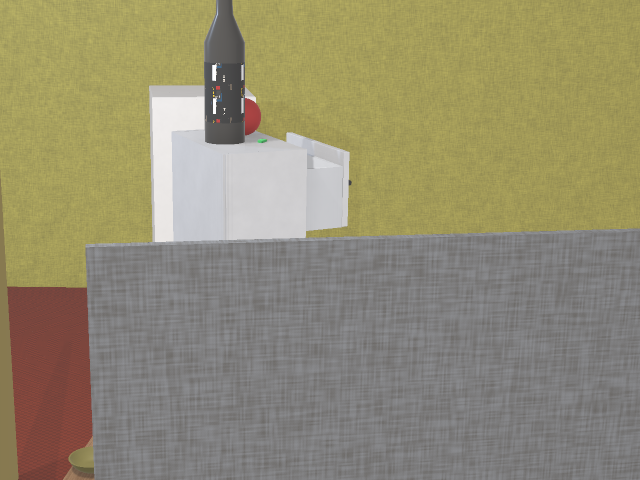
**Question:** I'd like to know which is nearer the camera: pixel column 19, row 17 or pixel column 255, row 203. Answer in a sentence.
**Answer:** Pixel column 255, row 203 is nearer.

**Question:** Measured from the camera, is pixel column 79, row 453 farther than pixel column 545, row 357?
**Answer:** yep

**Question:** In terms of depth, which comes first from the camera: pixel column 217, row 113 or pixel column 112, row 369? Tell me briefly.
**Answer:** Pixel column 112, row 369.

